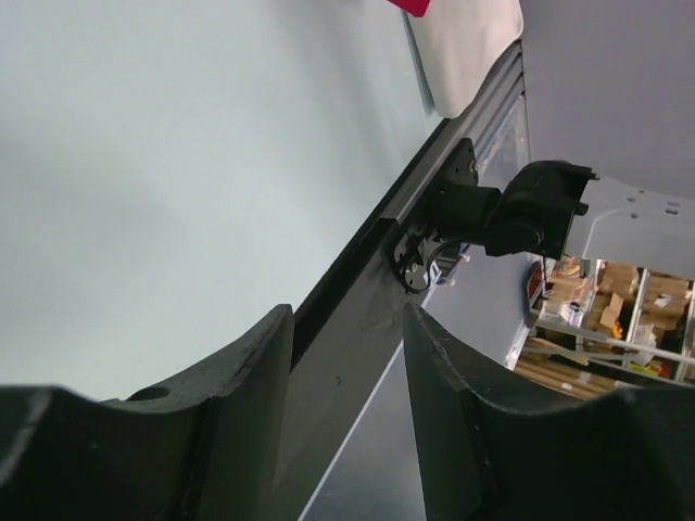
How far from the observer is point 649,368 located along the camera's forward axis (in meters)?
3.557

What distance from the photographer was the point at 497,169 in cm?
59.9

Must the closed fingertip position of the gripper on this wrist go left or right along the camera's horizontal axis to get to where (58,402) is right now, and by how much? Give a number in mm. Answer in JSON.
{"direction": "left", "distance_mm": 23}

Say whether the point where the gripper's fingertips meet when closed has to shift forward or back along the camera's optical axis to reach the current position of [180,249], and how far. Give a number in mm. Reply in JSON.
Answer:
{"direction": "forward", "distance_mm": 94}

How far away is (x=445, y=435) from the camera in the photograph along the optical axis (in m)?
0.086

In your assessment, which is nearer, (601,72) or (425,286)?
(425,286)

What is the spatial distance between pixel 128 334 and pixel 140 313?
13 millimetres

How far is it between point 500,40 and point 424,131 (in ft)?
0.467

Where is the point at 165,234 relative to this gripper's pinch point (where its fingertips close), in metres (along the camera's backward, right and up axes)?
(-0.085, -0.100, 0.029)

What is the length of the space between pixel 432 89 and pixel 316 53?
0.159m

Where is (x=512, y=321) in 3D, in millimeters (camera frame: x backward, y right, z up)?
(-796, 309, -127)

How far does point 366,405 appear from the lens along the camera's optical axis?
426 millimetres

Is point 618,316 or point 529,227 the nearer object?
point 529,227

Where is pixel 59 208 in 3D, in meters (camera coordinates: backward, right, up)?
(-0.192, -0.132, 0.021)

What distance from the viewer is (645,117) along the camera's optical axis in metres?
0.577

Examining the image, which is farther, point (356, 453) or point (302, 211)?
point (356, 453)

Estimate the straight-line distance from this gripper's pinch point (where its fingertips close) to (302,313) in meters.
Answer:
0.194

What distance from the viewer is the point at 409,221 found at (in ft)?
1.401

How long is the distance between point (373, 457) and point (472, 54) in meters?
0.430

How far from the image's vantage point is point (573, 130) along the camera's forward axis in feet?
2.122

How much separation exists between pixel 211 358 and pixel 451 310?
1.633 feet

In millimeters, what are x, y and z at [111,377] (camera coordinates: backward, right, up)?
(-221, -126, -65)

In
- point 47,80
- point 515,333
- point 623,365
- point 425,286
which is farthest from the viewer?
point 623,365

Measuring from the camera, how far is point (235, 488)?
0.077 meters

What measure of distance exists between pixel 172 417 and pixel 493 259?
65.3cm

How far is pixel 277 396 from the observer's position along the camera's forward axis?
11.9 centimetres

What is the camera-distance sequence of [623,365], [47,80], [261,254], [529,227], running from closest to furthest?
[47,80], [261,254], [529,227], [623,365]
